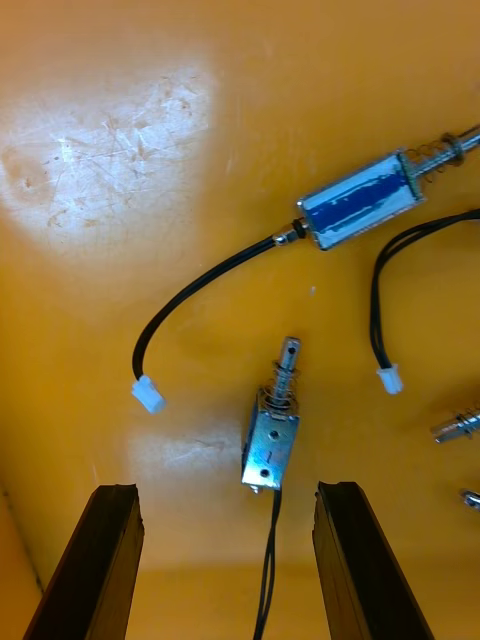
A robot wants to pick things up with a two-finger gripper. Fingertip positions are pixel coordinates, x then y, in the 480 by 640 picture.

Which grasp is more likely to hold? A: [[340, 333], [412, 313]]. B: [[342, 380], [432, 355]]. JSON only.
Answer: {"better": "B", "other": "misses"}

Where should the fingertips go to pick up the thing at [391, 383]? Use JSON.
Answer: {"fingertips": [[340, 388], [434, 347]]}

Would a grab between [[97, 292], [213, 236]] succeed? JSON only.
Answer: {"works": false, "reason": "misses"}

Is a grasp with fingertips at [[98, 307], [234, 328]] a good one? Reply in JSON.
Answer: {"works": true}

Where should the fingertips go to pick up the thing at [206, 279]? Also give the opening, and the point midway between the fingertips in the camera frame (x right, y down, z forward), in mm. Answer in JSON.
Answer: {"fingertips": [[139, 272], [207, 325]], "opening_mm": 26, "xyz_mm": [-17, -3, 121]}

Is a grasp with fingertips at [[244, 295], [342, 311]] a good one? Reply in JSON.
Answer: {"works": false, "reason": "misses"}

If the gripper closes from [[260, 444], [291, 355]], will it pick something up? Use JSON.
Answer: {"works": false, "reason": "too_narrow"}

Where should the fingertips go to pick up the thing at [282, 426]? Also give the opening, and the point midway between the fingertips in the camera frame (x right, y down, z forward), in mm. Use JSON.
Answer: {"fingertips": [[223, 392], [327, 411]], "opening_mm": 36, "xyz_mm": [15, 31, 134]}

